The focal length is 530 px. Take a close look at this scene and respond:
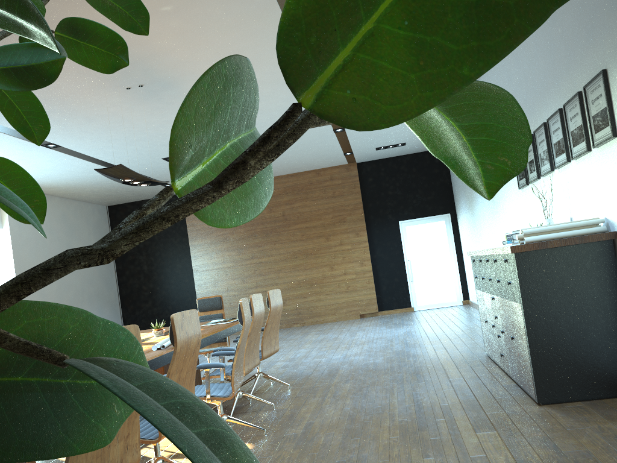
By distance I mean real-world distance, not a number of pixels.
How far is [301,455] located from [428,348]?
3927 millimetres

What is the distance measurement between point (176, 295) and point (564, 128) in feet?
35.1

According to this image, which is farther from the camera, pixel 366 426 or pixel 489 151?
pixel 366 426

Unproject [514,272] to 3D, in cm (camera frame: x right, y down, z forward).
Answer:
(161, 12, 417)

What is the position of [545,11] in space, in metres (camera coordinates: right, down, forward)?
(0.12, -0.12, 0.27)

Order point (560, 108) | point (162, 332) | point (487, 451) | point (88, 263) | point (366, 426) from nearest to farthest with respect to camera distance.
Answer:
point (88, 263) → point (487, 451) → point (366, 426) → point (560, 108) → point (162, 332)

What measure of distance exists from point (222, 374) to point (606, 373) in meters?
3.05

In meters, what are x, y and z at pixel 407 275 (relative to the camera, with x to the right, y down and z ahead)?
(2.34, 0.45, 12.66)

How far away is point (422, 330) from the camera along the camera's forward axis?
30.0 ft

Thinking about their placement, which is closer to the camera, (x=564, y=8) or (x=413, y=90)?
(x=413, y=90)

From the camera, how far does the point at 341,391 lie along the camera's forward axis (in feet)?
18.0

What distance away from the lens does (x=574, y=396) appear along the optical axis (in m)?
4.02

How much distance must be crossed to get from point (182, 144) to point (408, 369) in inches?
236

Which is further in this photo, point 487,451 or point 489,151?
point 487,451

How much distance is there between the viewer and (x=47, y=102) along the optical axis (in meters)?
6.40

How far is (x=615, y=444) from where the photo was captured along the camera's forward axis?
314cm

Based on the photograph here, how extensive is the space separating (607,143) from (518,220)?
9.83 feet

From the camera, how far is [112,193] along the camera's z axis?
12301 mm

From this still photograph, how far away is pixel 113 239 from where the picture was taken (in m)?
0.32

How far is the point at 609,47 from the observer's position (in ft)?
12.0

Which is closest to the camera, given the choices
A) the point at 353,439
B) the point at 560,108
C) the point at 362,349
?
the point at 353,439

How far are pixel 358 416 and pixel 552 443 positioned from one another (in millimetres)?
1616

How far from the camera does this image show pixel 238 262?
13.2 m
